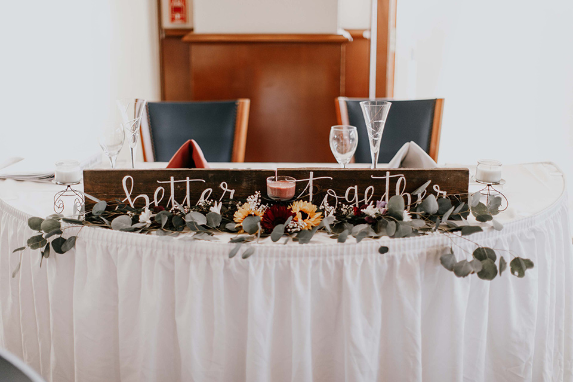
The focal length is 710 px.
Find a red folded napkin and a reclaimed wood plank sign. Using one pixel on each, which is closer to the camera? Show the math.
Red folded napkin: at (188, 157), depth ≈ 232.5 cm
Reclaimed wood plank sign: at (256, 180), depth ≈ 208.4 cm
Compare the depths: 208.4 < 232.5
Closer to the camera: reclaimed wood plank sign
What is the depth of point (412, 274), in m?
1.925
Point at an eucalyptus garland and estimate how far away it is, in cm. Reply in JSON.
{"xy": [299, 224], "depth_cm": 195.4}
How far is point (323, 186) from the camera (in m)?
2.074
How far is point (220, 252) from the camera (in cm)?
190.6
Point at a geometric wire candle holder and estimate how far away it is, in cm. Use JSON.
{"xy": [493, 192], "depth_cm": 234.5}
